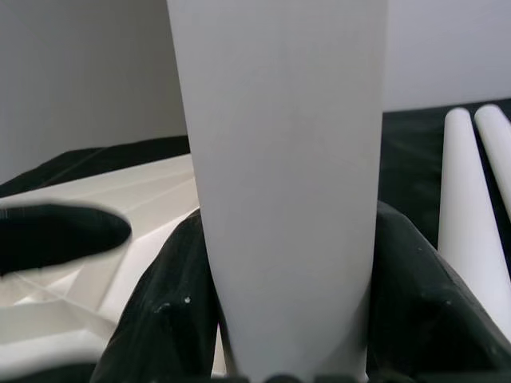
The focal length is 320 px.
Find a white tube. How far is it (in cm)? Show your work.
Pixel: (281, 76)
Endpoints: (198, 190), (376, 190)
Size in the image = 376 - 198 = 178 px
Physical size ~ 3.3 cm
Distance = focal length * physical size / size in the image = 320 * 3.3 / 178 = 5.9 cm
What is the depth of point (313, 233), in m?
0.058
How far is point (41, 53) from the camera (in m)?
0.863
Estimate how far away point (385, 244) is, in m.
0.063
